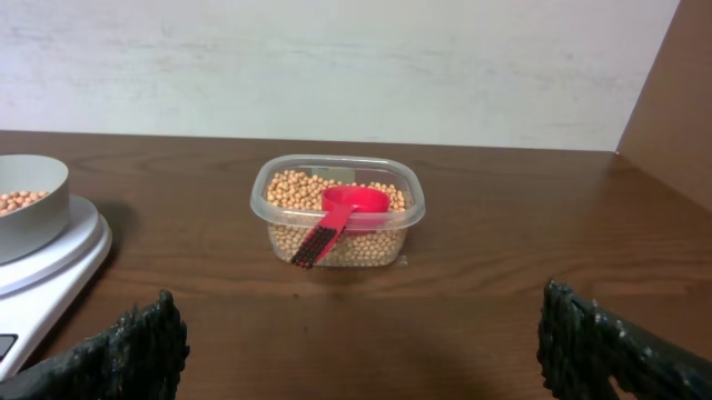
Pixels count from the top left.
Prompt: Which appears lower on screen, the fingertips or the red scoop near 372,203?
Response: the fingertips

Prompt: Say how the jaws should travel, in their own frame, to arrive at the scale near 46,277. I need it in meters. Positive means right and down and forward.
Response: [-0.246, 0.105, 0.160]

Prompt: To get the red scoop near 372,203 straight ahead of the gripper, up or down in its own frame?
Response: down

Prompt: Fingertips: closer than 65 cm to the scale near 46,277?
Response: yes

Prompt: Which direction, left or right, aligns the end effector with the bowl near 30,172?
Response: left

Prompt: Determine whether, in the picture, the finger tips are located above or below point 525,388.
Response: above

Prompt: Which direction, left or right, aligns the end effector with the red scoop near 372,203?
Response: right

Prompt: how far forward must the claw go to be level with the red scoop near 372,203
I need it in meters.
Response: 0.249

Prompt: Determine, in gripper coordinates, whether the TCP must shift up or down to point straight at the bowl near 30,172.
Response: down

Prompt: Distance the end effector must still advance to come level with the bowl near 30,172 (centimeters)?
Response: 23.5

